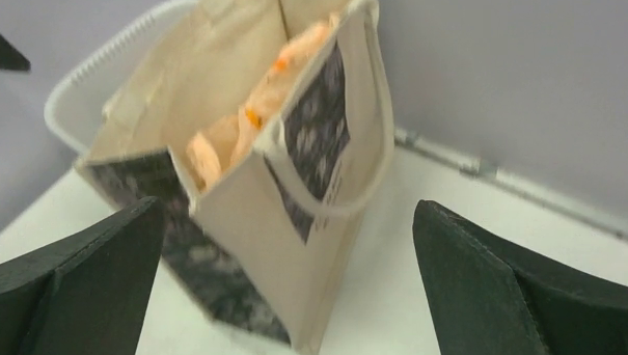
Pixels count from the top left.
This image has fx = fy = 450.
Q: Range to the spot at pixel (354, 35)?
A: 0.481 m.
Q: Range to the spot at pixel (276, 219)?
A: 0.414 m.
Q: Range to the spot at pixel (3, 171)?
A: 0.758 m.
